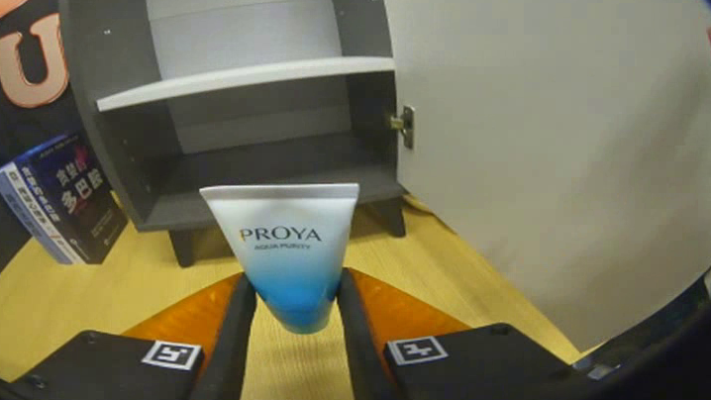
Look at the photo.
Q: Which object, the point at [516, 147] or the point at [506, 318], has more distance to the camera?
A: point at [506, 318]
Q: Under 22 cm from the camera, the table near [127, 287]? Return a boolean.
A: False
Q: Say whether the cabinet near [237, 55] is located less than 30 cm from the camera that shot this. Return a boolean.
A: False
